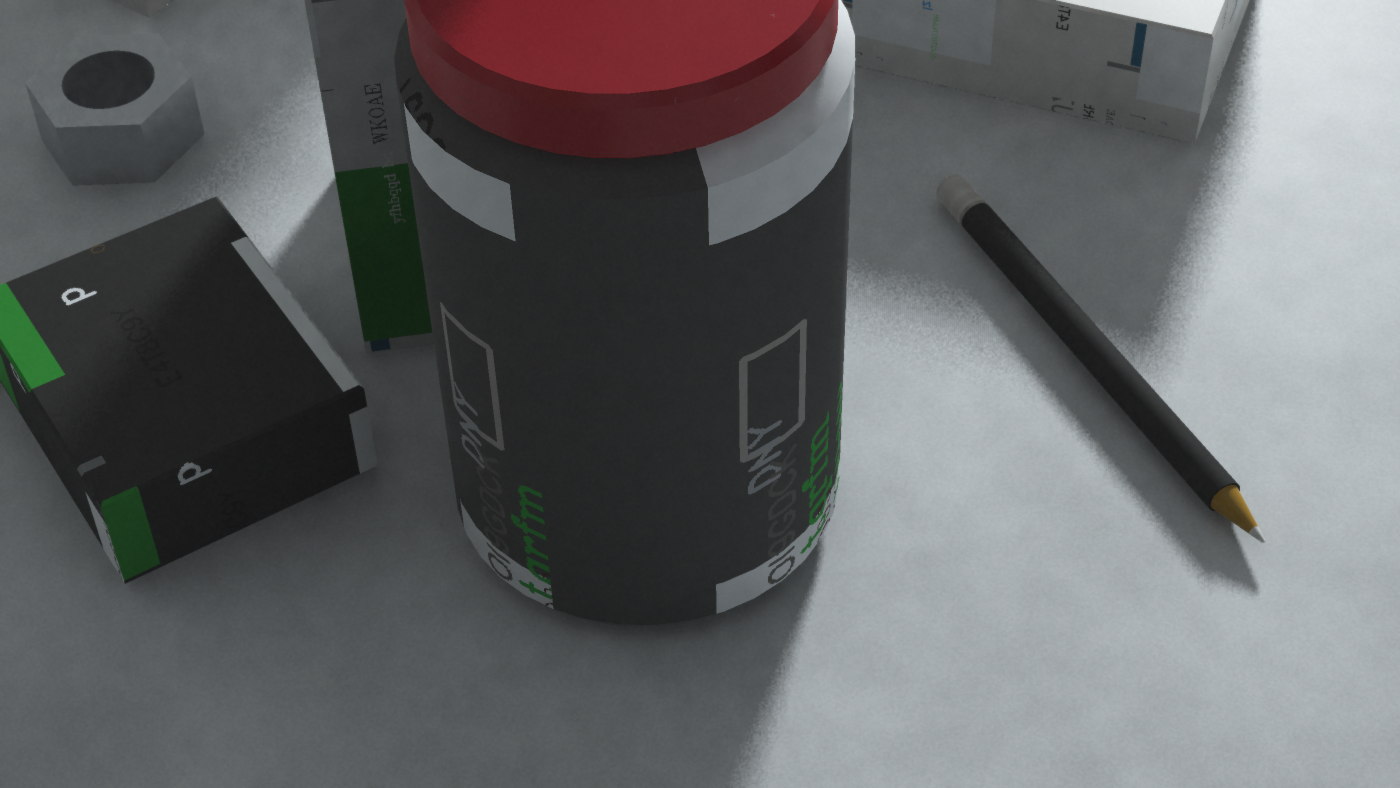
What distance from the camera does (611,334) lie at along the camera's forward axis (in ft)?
1.461

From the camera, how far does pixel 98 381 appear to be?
53.4 centimetres

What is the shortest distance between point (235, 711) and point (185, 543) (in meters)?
0.047

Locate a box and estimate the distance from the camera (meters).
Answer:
(178, 387), 0.532 meters

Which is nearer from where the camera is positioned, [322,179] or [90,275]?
[90,275]

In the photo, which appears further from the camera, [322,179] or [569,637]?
[322,179]

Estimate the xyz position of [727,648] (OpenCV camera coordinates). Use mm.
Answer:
(6, 56, 513)

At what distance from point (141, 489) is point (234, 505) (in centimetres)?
2.6

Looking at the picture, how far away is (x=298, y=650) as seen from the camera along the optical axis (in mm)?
515

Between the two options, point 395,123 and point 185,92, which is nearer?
point 395,123

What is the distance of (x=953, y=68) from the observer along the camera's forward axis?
63.9cm

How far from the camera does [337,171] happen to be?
53.4 centimetres

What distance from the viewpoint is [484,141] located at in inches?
16.77

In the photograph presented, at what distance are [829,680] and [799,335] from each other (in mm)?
85

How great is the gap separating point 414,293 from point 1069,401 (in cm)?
16.1

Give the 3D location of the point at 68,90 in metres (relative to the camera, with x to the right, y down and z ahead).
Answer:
(-0.170, -0.082, 0.627)

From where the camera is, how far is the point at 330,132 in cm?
52.6

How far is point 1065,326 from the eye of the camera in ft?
1.871
